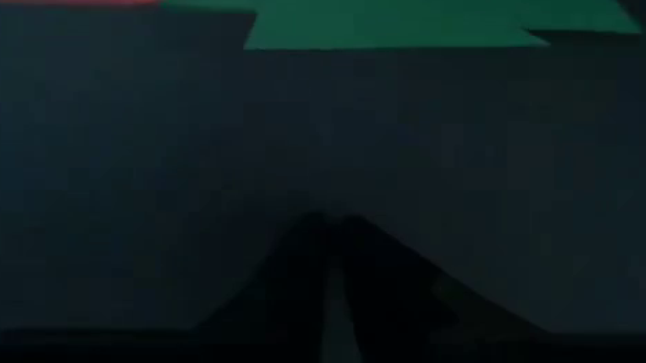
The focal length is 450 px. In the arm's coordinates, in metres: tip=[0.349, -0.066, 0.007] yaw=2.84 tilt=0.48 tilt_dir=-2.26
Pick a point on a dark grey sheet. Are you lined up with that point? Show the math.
Dark grey sheet: at (123, 151)
Spot straight below the gripper: (325, 231)
Offset right in the image ~ -0.051 m
Offset up in the image ~ 0.021 m
Image right, in the arm's axes = (cos(yaw), sin(yaw)) = (cos(2.84), sin(2.84)) = (-0.955, 0.297)
Image up, in the arm's axes = (-sin(yaw), cos(yaw)) = (-0.297, -0.955)
Move = offset right * image right + offset up * image up = -0.051 * (-0.955, 0.297) + 0.021 * (-0.297, -0.955) = (0.042, -0.035) m
Goal = tip + move = (0.349, -0.066) + (0.042, -0.035) = (0.391, -0.101) m
Length of the move = sqrt(0.042**2 + (-0.035)**2) = 0.055 m
Lined up (within 0.02 m)? 0.055 >= 0.02, so no
